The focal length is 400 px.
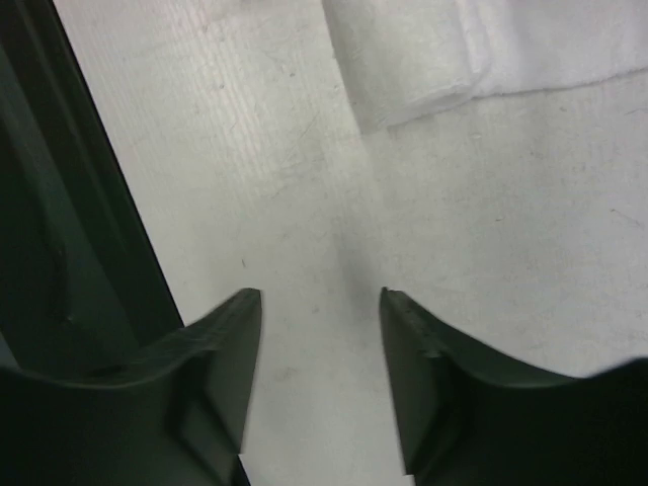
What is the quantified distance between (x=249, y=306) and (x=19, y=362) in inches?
10.83

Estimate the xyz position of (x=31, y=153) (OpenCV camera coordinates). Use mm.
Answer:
(-183, -56, 248)

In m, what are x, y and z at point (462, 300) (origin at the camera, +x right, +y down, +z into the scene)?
(0.093, 0.039, 0.262)

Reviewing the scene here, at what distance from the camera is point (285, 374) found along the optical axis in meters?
0.284

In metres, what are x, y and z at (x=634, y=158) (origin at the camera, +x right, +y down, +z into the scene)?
(0.185, -0.049, 0.233)

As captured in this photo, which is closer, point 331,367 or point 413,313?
point 413,313

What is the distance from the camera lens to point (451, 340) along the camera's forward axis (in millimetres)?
90

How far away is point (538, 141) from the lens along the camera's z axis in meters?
0.233

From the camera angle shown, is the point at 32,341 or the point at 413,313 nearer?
the point at 413,313

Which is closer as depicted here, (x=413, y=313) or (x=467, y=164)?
(x=413, y=313)

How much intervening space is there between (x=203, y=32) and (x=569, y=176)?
0.231 metres

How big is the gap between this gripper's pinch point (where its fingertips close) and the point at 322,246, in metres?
0.109

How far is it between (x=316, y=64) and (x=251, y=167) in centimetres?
7.1

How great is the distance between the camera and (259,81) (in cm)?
23.1

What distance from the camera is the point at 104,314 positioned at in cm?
27.8

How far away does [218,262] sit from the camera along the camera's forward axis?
0.263 m

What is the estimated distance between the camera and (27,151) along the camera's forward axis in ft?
0.814

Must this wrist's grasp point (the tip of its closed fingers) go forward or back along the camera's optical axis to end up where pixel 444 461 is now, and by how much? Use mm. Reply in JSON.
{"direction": "back", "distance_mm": 78}

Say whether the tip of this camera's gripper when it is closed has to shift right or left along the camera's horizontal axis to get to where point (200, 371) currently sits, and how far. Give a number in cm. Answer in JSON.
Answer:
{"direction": "left", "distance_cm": 2.0}

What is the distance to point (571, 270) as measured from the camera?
253mm

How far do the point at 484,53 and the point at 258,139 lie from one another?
0.451 ft

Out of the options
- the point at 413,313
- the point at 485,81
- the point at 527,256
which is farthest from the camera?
the point at 527,256

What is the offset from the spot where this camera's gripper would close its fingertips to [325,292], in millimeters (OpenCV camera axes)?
(5, 15, 116)

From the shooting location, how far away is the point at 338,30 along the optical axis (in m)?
0.221

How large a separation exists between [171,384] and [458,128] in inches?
8.58

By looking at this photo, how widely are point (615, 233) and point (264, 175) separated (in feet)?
0.724

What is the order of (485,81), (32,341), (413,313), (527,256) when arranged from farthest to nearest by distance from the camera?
(32,341)
(527,256)
(485,81)
(413,313)
